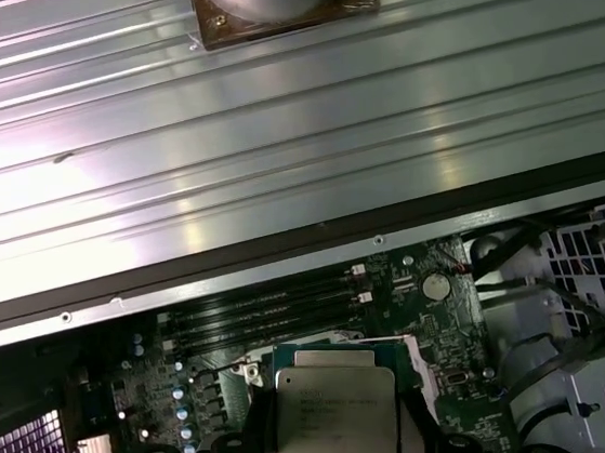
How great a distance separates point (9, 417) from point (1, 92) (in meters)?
0.298

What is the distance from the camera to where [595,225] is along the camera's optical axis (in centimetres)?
26.5

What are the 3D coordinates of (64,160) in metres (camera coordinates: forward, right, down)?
(0.379, -0.212, -0.059)

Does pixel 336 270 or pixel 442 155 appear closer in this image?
pixel 336 270

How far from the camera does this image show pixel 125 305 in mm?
183

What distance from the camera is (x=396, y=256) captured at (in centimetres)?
32.8

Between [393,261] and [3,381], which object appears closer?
[3,381]

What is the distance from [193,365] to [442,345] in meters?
0.188

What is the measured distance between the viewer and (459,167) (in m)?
0.364

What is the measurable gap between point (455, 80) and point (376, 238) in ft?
0.828

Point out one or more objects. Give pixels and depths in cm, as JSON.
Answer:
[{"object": "cpu", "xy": [337, 420], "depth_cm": 14.9}]

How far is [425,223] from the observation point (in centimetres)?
18.1

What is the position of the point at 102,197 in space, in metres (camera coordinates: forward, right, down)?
(0.374, -0.175, -0.026)

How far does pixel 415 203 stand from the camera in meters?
0.183

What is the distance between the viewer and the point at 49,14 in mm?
394

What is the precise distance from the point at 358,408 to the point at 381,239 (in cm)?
6.7

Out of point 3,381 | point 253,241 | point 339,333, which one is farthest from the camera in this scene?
point 339,333

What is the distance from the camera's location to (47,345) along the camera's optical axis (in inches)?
9.77
